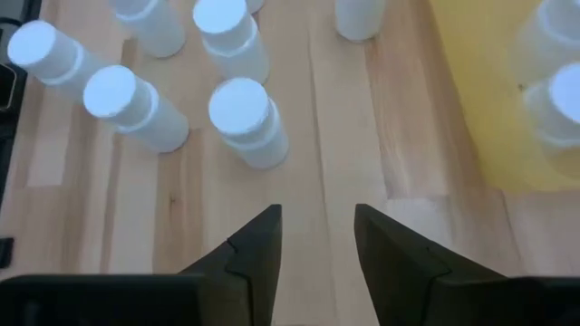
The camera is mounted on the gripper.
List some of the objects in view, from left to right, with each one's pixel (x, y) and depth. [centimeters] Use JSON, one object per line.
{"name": "white plastic bottle", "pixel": [59, 61], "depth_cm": 20.4}
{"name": "white plastic bottle", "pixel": [115, 95], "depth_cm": 17.8}
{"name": "white plastic bottle", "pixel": [158, 29], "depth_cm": 23.6}
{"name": "white plastic bottle", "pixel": [230, 35], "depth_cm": 18.6}
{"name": "white plastic bottle", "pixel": [241, 110], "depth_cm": 16.5}
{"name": "yellow plastic bin", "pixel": [478, 37], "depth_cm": 23.5}
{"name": "white plastic bottle", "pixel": [549, 40], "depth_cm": 17.6}
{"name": "white plastic bottle", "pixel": [553, 103], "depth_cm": 14.5}

